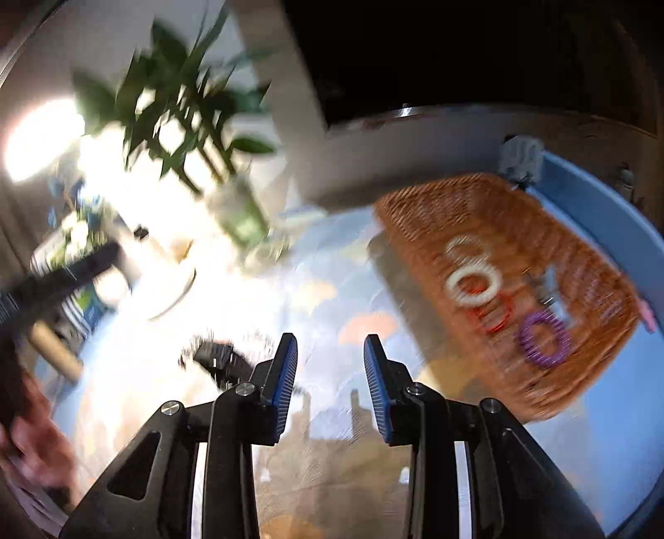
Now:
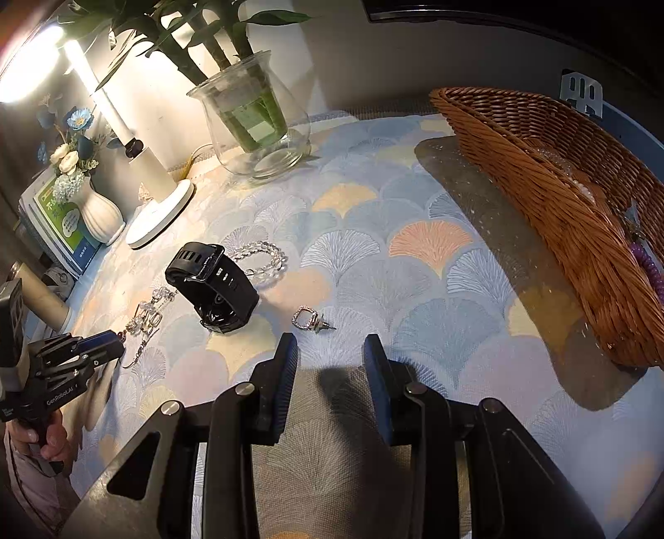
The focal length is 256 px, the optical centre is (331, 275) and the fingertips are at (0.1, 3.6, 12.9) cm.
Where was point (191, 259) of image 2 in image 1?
[211, 353]
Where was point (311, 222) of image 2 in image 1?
[289, 315]
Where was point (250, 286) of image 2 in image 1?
[249, 366]
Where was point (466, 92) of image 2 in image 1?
[407, 196]
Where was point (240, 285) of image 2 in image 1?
[243, 366]
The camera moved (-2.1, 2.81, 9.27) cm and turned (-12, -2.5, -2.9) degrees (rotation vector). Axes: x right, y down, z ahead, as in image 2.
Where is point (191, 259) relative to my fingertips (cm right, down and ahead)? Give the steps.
In image 1: (211, 353)
Lens distortion: too large to triangulate
Depth ≈ 13.6 cm
Right of the camera ≈ -8.3 cm
Down from the camera ≈ -1.0 cm
From the fingertips = (right, down, depth) - fingertips = (-8.3, -1.0, 13.6) - (0.1, 3.6, 12.9) = (-8.4, -4.6, 0.7) cm
Would closing now pinch that exact spot? no
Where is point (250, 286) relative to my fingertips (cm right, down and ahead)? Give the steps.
In image 1: (249, 366)
Lens distortion: too large to triangulate
Depth ≈ 16.4 cm
Right of the camera = (x - centre x) · depth / focal length = (250 - 331) · 16.4 / 256 = -5.2 cm
Down from the camera = (y - centre y) · depth / focal length = (286 - 275) · 16.4 / 256 = 0.7 cm
From the fingertips = (right, down, depth) - fingertips = (-5.2, 0.7, 16.4) - (0.1, 3.6, 12.9) = (-5.3, -2.9, 3.5) cm
Would closing now pinch that exact spot? no
